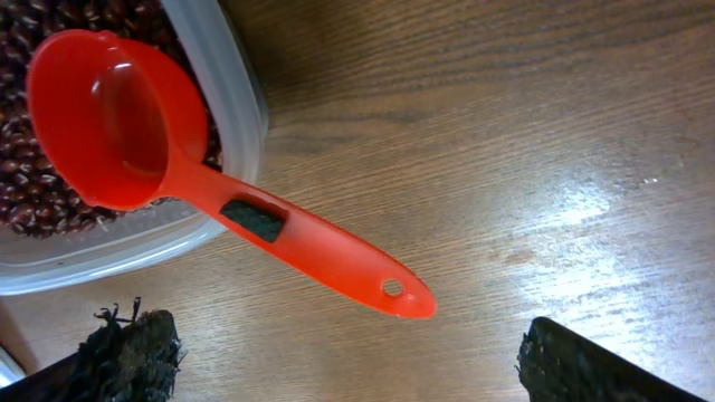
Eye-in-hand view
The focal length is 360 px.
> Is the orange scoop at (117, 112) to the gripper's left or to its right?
Left!
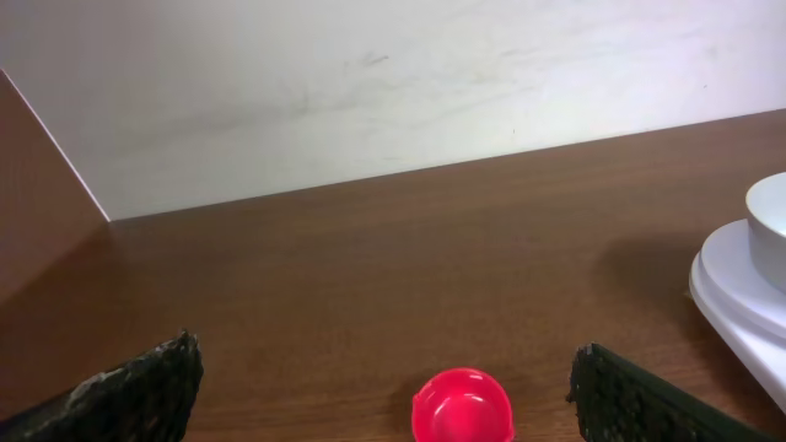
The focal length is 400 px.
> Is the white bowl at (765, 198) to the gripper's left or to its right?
Right!
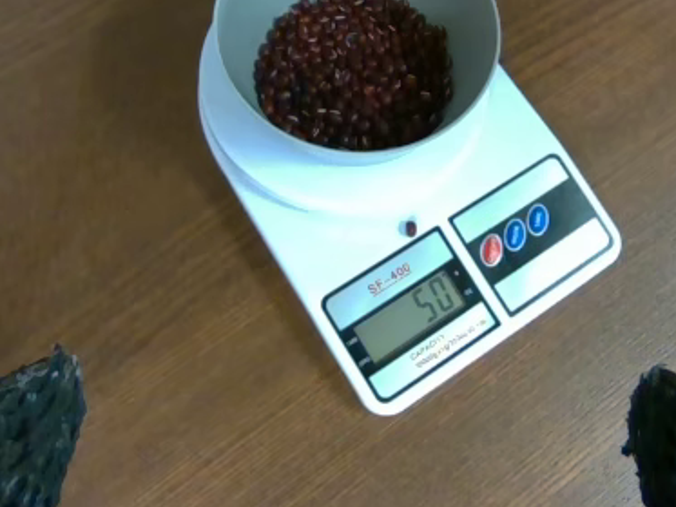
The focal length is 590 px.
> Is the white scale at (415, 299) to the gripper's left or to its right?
Right!
